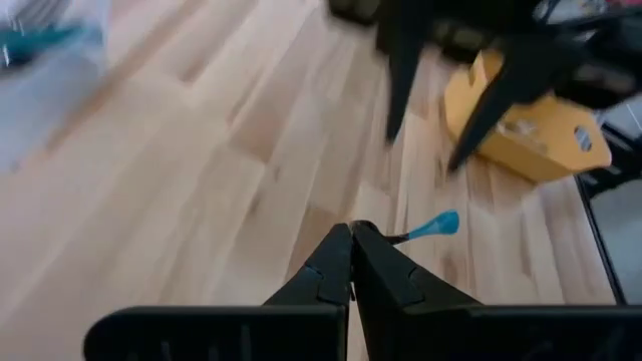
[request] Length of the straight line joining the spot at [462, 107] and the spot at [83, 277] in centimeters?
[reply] 41 centimeters
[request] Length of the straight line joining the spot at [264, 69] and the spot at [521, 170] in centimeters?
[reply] 36 centimeters
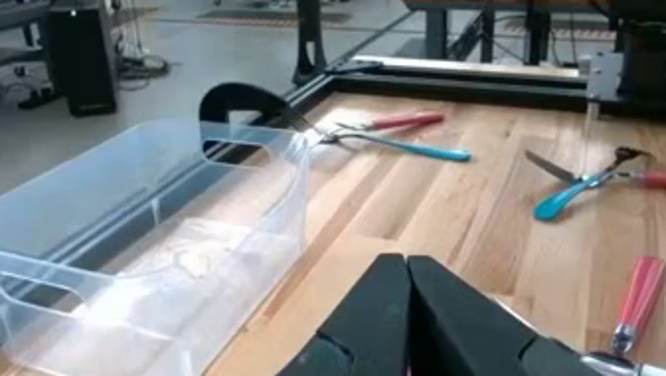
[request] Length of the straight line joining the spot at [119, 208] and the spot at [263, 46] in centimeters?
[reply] 452 centimeters
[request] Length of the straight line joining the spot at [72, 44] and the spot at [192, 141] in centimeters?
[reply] 340 centimeters
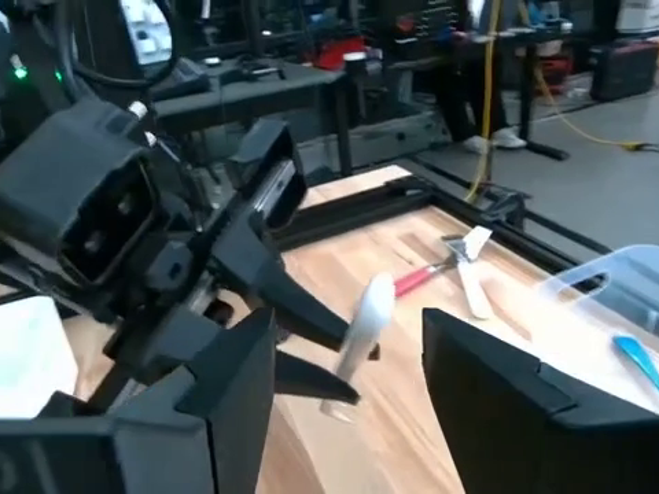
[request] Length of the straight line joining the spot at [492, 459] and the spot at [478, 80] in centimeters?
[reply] 318 centimeters
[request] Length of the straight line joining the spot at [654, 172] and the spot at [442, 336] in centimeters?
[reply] 326 centimeters
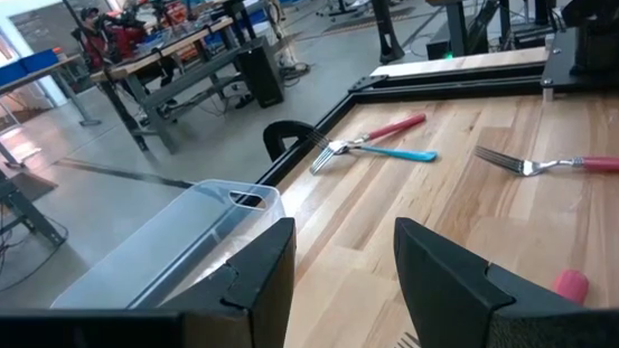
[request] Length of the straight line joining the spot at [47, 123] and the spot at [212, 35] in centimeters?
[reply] 307 centimeters
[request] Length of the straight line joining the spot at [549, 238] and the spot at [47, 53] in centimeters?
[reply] 617 centimeters
